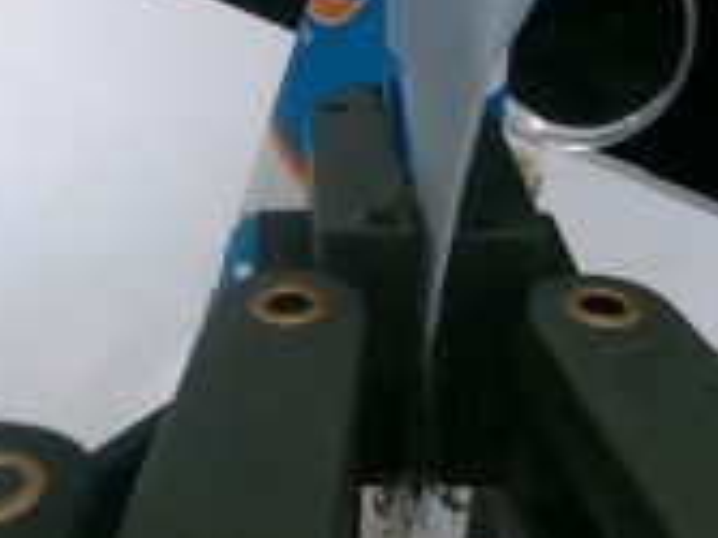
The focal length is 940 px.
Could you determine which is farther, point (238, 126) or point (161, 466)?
point (238, 126)

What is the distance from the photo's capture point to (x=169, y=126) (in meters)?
0.461

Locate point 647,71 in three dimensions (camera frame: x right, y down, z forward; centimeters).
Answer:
(9.2, -6.4, 29.7)

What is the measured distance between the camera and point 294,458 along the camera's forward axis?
6.2cm

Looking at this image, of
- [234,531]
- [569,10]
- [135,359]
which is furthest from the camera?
[135,359]

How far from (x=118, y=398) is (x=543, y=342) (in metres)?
0.285

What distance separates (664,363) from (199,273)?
333 millimetres

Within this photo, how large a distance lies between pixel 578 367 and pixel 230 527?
0.030 m

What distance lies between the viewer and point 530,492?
0.085 metres

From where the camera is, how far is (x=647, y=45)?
0.296 metres

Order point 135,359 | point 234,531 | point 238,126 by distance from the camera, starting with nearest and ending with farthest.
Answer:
point 234,531 → point 135,359 → point 238,126

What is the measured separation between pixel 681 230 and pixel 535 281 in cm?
42.8

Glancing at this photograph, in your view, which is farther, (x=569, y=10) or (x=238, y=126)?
(x=238, y=126)

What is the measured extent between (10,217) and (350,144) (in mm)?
326

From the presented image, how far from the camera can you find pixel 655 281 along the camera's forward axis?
1.482 feet

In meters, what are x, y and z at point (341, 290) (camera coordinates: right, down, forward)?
(-0.002, 0.002, 0.080)

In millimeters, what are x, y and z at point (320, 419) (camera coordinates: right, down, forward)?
(-3, 10, 65)

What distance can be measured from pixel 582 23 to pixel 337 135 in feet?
0.740

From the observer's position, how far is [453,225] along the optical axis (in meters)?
0.089

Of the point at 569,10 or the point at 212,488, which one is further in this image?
the point at 569,10

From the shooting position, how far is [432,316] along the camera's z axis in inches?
3.49

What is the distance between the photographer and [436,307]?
0.089 m

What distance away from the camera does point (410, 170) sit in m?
0.095
